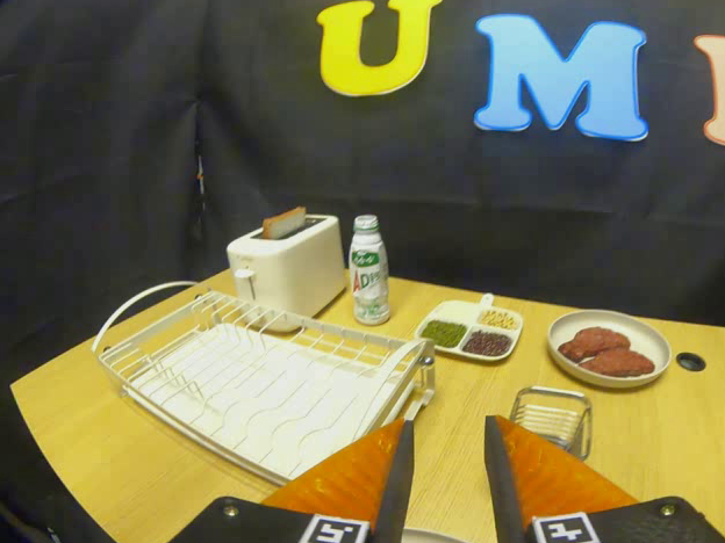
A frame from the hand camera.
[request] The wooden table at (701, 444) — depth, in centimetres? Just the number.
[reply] 26.5
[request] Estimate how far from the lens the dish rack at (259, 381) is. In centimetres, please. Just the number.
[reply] 49.3
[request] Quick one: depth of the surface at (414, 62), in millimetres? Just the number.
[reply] 703
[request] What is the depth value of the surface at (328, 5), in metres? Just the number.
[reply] 0.736
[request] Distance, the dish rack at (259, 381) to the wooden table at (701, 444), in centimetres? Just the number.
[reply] 57.8
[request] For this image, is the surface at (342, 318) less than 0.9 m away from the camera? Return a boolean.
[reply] True
